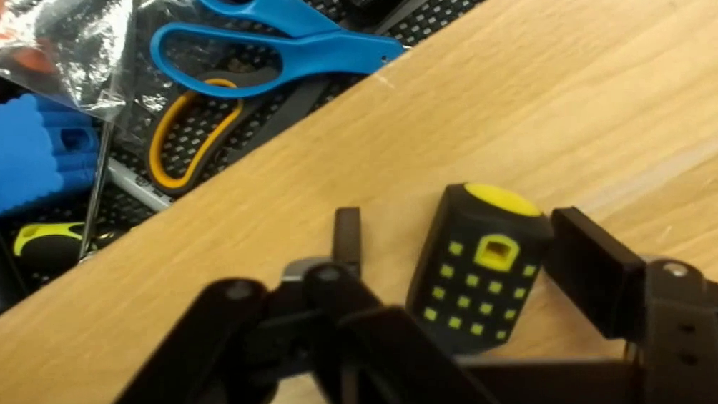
Tell me the distance between the camera and point (654,215). Report lengths in centimetres. Answer in JSON. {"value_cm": 16.3}
Depth of point (355,191) from the viewer? Report lengths in centimetres. Answer in JSON. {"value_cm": 17.7}
How far are the handle at (471,282) and point (355,191) from each other? Report lengths in centimetres. Answer in JSON. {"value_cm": 5.2}
point (463,247) or point (541,197) nearer to camera
Answer in JSON. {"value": "point (463,247)"}
Based on this photo, what's the distance between point (509,227) and point (463,247)? Report lengths in centimetres. Answer in JSON. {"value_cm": 1.3}
